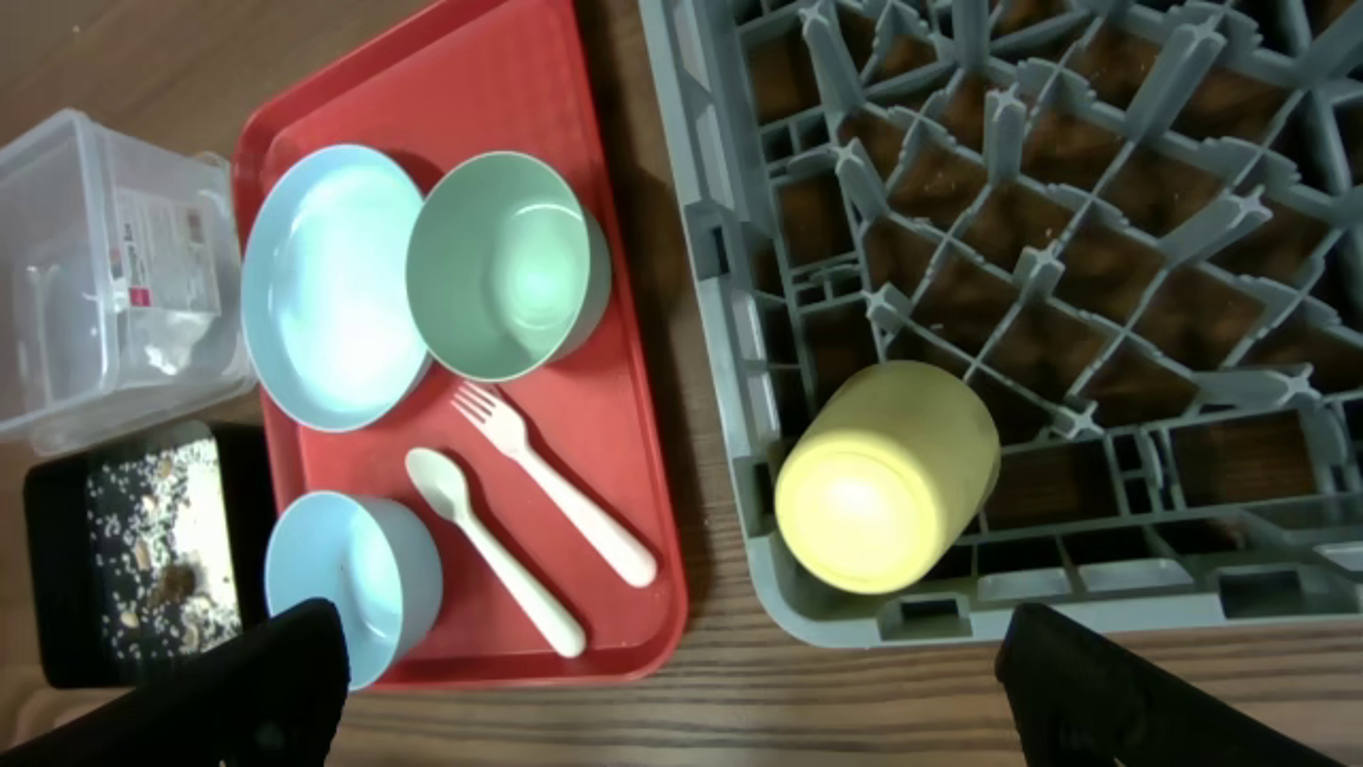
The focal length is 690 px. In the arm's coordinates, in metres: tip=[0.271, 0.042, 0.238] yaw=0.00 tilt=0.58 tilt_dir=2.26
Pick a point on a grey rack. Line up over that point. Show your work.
Grey rack: pixel (1023, 214)
Spot straight below the gripper: (844, 494)
Offset right in the picture: about 0.058 m
Offset up in the picture: about 0.109 m
Picture right, in the arm's axes = (cos(yaw), sin(yaw)) = (cos(0.00), sin(0.00)) = (1.000, 0.000)
Picture up, in the arm's axes = (-sin(yaw), cos(yaw)) = (0.000, 1.000)
Move = offset right * picture right + offset up * picture up = 0.058 * (1.000, 0.000) + 0.109 * (0.000, 1.000) = (0.058, 0.109) m
Target = tip + move = (0.271, 0.042) + (0.058, 0.109) = (0.329, 0.151) m
Distance to move = sqrt(0.058^2 + 0.109^2) = 0.123 m
Lined up before the move (within 0.02 m)? 0.123 >= 0.02, so no
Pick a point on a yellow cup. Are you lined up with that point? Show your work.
Yellow cup: pixel (884, 474)
Spot straight below the gripper: (844, 494)
Offset right in the picture: about 0.012 m
Offset up in the picture: about 0.007 m
Picture right, in the arm's axes = (cos(yaw), sin(yaw)) = (cos(0.00), sin(0.00)) = (1.000, 0.000)
Picture up, in the arm's axes = (-sin(yaw), cos(yaw)) = (0.000, 1.000)
Move = offset right * picture right + offset up * picture up = 0.012 * (1.000, 0.000) + 0.007 * (0.000, 1.000) = (0.012, 0.007) m
Target = tip + move = (0.271, 0.042) + (0.012, 0.007) = (0.283, 0.049) m
Distance to move = sqrt(0.012^2 + 0.007^2) = 0.014 m
Lined up (within 0.02 m)? 0.014 < 0.02, so yes
